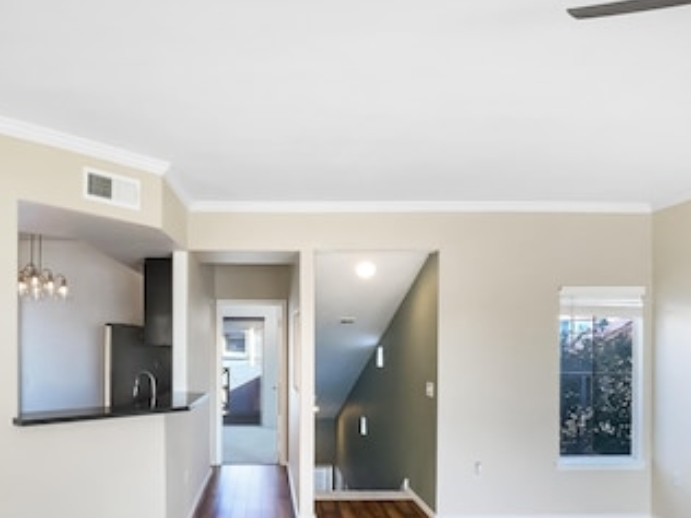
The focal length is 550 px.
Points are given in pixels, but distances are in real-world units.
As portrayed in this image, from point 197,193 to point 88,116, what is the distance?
1.45 meters

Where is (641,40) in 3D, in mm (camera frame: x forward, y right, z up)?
(2435, 1087, 789)

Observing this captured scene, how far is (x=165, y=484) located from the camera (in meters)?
3.24

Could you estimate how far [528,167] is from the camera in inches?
157

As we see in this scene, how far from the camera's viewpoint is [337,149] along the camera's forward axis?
345cm

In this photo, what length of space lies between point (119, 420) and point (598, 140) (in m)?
3.26

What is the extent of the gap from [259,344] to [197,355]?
562cm

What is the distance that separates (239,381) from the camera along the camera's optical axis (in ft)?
34.3

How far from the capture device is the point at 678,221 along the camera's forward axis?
4.81 metres

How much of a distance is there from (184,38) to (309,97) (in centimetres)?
71

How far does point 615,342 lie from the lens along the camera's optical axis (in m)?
5.08

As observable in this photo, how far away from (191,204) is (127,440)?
2019mm

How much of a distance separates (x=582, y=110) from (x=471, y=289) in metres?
2.03

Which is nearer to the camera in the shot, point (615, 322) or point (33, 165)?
point (33, 165)

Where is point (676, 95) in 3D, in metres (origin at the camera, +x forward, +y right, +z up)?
(2.99, 1.51, 0.72)

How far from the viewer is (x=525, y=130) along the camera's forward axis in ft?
10.8

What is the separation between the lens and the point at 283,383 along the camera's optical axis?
653 cm

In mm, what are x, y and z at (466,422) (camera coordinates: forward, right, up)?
(4635, 980, -1408)

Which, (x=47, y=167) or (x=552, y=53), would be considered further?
(x=47, y=167)

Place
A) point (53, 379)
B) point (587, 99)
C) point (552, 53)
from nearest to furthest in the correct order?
point (552, 53), point (587, 99), point (53, 379)

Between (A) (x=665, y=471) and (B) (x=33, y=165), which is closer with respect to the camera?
(B) (x=33, y=165)

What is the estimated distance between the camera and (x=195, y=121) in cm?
292

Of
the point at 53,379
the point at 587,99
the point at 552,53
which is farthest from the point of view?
the point at 53,379
